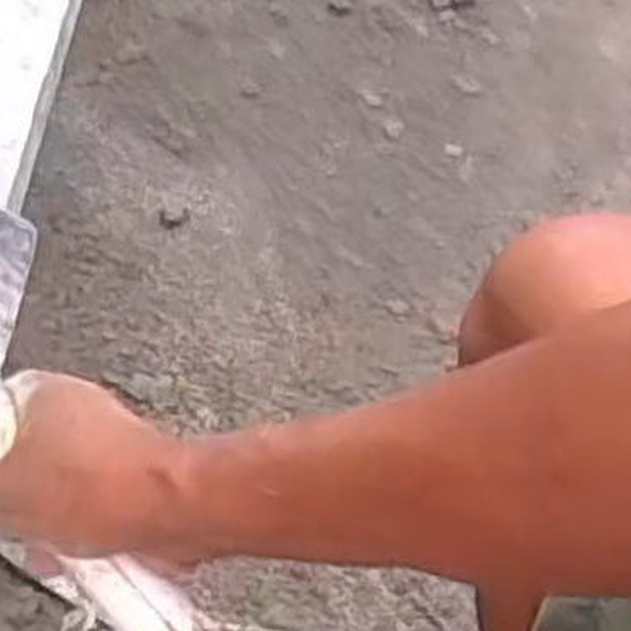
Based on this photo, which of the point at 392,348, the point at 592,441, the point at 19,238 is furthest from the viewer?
the point at 392,348

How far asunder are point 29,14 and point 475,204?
413 millimetres

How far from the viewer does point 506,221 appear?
1.06 m

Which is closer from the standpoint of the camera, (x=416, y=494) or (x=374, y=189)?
(x=416, y=494)

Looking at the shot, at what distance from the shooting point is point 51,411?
0.53m

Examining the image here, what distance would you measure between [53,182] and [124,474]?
58.9 cm

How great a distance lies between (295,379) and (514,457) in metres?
0.55

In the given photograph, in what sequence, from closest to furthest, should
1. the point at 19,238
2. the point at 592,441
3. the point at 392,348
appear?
the point at 592,441
the point at 19,238
the point at 392,348

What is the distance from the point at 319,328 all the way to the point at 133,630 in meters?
0.48

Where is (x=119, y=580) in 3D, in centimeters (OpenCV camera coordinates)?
(-8.3, 11.3, 53.6)

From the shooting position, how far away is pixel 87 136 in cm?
108.6

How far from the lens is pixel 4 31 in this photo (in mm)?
835

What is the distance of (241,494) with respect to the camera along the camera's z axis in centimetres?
46.9

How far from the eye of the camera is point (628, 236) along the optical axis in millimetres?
576

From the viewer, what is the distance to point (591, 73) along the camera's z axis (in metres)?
1.17

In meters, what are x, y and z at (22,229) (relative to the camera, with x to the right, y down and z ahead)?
(-0.146, -0.043, 0.627)

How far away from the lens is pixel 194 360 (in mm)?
946

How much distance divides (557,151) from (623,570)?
76.6 centimetres

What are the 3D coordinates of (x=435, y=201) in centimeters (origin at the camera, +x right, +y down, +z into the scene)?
(10.3, -9.9, 106.8)

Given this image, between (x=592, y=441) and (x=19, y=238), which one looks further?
(x=19, y=238)

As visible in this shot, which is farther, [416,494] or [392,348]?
[392,348]

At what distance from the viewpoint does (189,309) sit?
0.98m

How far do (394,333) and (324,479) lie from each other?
0.55 m
